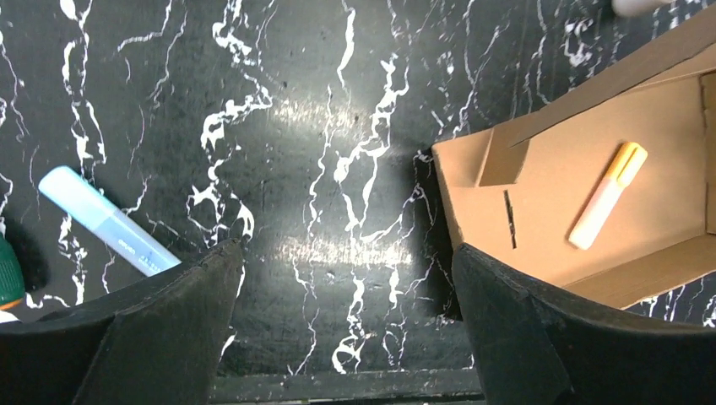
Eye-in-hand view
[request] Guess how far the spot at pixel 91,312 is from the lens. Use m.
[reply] Depth: 0.077m.
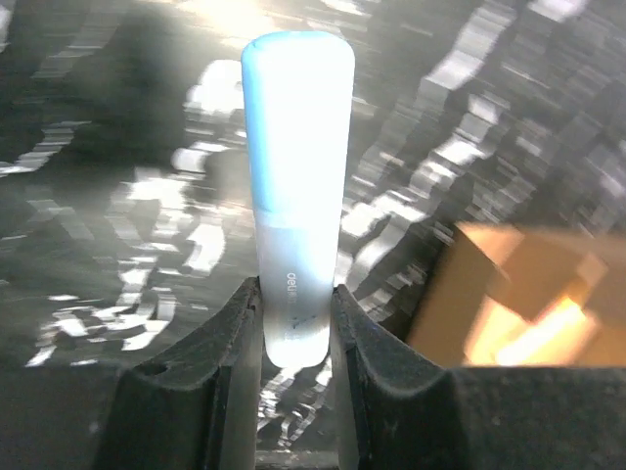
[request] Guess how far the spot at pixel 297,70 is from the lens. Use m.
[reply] Depth: 0.082m.
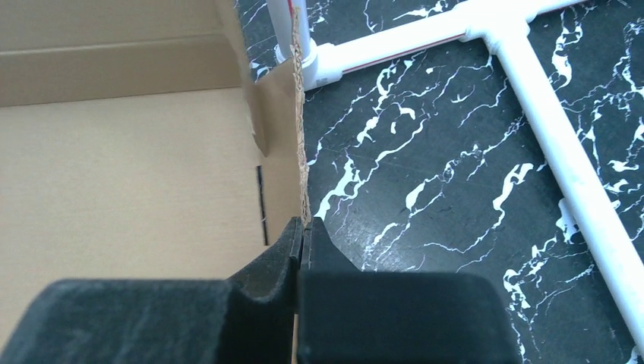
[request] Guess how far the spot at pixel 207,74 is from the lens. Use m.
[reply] Depth: 0.260m.
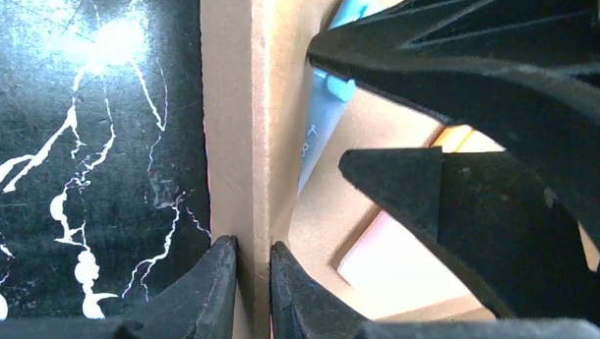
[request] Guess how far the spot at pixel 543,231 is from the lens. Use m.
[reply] Depth: 0.133m.
